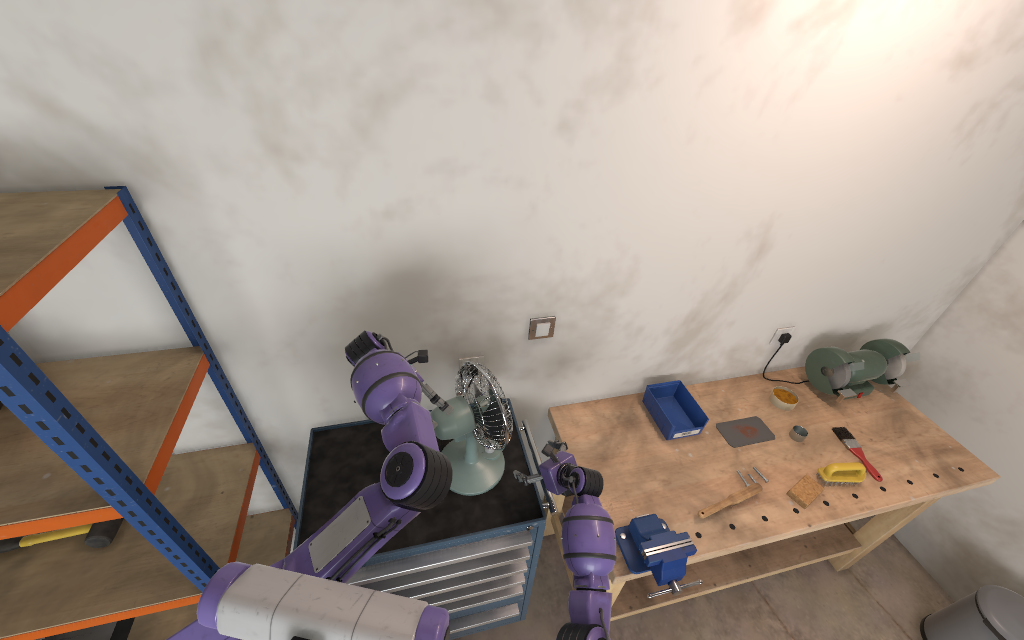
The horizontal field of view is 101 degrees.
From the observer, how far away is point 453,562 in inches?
45.80

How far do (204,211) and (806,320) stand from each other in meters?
2.024

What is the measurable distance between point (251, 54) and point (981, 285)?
8.735 feet

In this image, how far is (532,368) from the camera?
4.895 ft

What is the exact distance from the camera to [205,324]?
3.575 feet

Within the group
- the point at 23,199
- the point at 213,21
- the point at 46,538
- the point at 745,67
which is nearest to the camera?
the point at 213,21

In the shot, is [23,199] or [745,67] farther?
[745,67]

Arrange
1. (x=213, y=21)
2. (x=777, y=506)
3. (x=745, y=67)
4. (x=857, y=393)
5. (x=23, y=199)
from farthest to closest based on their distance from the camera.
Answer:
1. (x=857, y=393)
2. (x=777, y=506)
3. (x=745, y=67)
4. (x=23, y=199)
5. (x=213, y=21)

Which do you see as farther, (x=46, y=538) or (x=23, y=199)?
(x=46, y=538)

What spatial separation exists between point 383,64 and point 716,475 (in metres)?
1.537

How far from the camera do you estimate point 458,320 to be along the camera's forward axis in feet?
4.197

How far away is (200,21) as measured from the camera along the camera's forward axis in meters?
0.735

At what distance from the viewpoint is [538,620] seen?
1846 mm

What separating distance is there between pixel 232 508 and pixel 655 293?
1.432m

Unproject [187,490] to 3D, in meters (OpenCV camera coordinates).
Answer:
(-0.951, 0.500, 1.244)

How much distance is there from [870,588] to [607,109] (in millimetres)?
2526

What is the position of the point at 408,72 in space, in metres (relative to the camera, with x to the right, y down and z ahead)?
(-0.208, -0.498, 0.854)

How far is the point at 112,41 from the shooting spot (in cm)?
72.4

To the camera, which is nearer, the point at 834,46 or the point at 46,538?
the point at 834,46

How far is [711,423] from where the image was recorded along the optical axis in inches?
64.14

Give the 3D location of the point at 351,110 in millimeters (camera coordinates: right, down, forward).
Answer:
(-330, -430, 872)

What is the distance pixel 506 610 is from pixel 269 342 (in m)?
1.265

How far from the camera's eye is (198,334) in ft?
3.525
